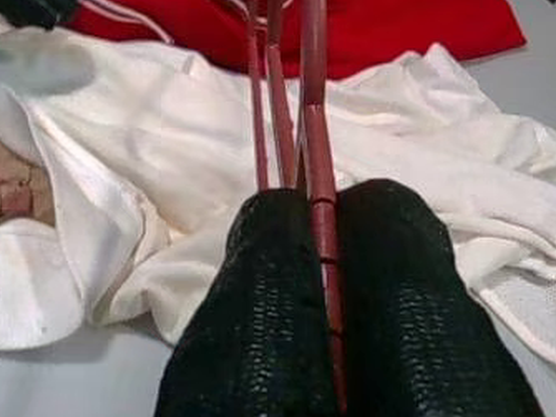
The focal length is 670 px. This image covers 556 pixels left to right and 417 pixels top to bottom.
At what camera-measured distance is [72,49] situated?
1.166 ft

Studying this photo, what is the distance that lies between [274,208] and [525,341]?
0.30 m

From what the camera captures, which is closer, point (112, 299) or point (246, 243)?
point (246, 243)

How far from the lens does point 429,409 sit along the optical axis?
0.193ft

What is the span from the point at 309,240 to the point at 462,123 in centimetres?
43.1

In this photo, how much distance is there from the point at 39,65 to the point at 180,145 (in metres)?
0.08

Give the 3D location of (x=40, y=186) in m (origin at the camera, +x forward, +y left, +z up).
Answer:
(0.295, 0.105, 0.010)

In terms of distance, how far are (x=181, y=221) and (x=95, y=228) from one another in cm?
4.8

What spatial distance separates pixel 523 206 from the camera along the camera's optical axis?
15.83 inches

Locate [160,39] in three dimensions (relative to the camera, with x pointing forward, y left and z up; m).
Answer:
(0.388, 0.070, 0.100)

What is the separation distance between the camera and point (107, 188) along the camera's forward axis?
11.45 inches

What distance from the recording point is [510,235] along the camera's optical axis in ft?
1.27

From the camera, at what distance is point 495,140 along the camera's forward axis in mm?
467

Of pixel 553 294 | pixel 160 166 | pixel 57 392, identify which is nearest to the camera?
pixel 57 392

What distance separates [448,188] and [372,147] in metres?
0.05

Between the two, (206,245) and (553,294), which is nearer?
(206,245)

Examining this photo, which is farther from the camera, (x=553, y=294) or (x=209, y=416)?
(x=553, y=294)

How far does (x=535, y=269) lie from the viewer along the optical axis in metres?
0.39

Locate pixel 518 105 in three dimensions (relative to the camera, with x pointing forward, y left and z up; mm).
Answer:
(589, -213, 92)

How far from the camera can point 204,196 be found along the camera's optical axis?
0.33 metres

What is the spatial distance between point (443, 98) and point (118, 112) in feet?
0.90

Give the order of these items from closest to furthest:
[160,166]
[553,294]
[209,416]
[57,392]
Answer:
1. [209,416]
2. [57,392]
3. [160,166]
4. [553,294]

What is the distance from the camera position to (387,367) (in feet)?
0.21
